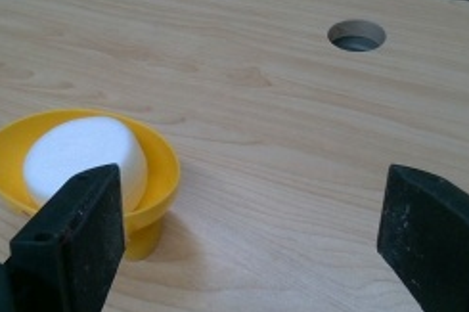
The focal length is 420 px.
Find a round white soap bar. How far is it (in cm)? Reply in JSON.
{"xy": [92, 142], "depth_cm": 23.1}
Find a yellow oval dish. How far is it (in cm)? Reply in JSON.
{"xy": [10, 142], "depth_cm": 25.9}
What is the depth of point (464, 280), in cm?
7.4
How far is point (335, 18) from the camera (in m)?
0.39
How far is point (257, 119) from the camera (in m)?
0.32
